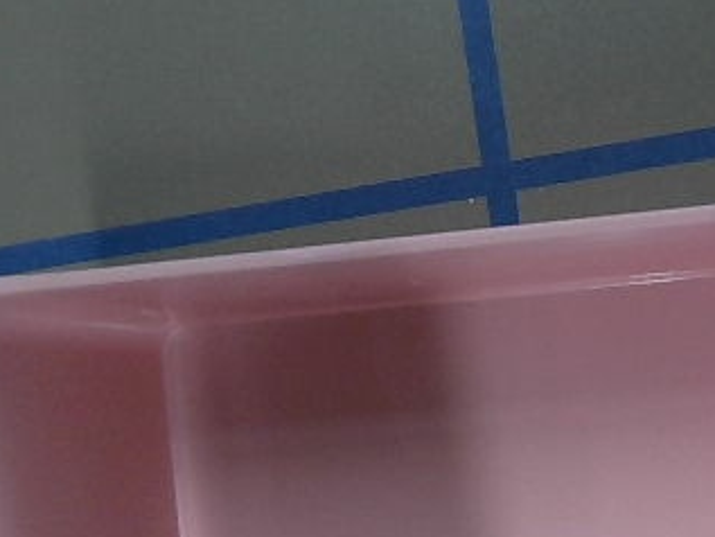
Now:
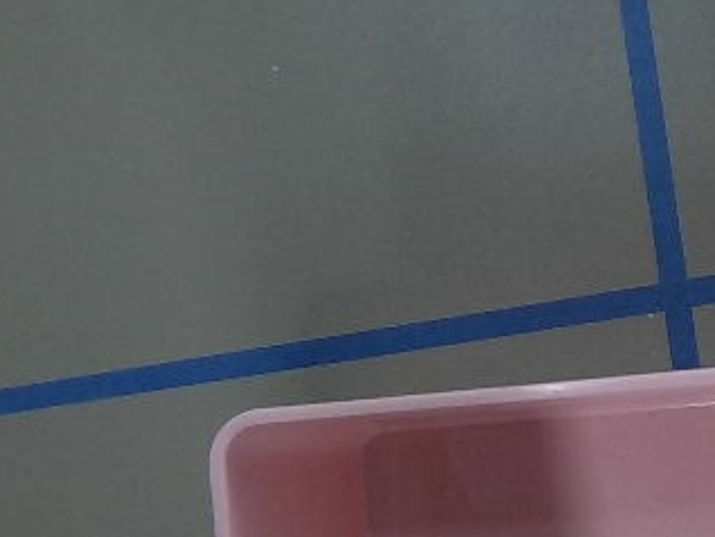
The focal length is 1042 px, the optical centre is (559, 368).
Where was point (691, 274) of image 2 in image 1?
[515, 154]
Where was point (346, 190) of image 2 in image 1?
[144, 64]
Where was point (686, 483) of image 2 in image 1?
[510, 378]
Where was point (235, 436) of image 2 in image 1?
out of view
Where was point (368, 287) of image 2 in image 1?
[170, 170]
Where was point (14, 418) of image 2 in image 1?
out of view
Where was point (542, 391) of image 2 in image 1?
[301, 253]
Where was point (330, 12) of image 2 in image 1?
out of view
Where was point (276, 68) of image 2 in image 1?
out of view
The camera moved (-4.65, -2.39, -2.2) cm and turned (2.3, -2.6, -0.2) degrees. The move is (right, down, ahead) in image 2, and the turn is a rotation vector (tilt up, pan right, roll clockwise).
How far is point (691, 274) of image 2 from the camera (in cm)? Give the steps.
Match in image 1: (515, 154)
Lens distortion: small
Corrected for the turn = (515, 154) rotated by (-2.3, 2.6, 0.2) degrees = (563, 197)
Parallax in x = 563 - 691 = -128 px
Pixels from centre = 563 - 559 = 4 px
Depth = (focal length · move right - pixels from centre · move ahead) / parallax = (1042 · (-4.65) - 4 · (-2.2)) / (-128) = (-4845.3 - (-8.8)) / (-128) = -4836.5 / (-128) = 37.8 cm
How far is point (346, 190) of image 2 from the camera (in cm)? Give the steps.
Match in image 1: (144, 64)
Lens distortion: small
Corrected for the turn = (144, 64) rotated by (-2.3, 2.6, 0.2) degrees = (203, 112)
Parallax in x = 203 - 346 = -143 px
Pixels from centre = 203 - 559 = -356 px
Depth = (focal length · move right - pixels from centre · move ahead) / parallax = (1042 · (-4.65) - (-356) · (-2.2)) / (-143) = (-4845.3 - 783.2) / (-143) = -5628.5 / (-143) = 39.4 cm
